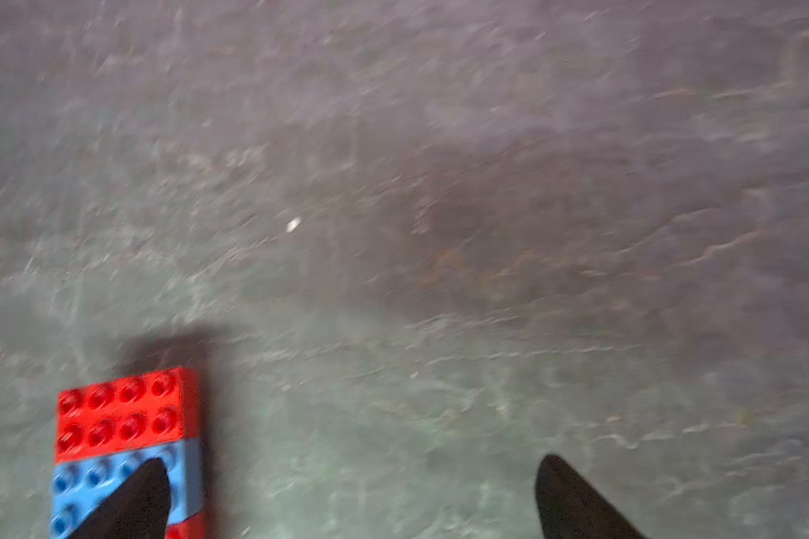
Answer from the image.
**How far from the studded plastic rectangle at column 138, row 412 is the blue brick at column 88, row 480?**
about 33 millimetres

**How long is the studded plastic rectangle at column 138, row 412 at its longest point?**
about 68 millimetres

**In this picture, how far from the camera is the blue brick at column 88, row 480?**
about 197 millimetres

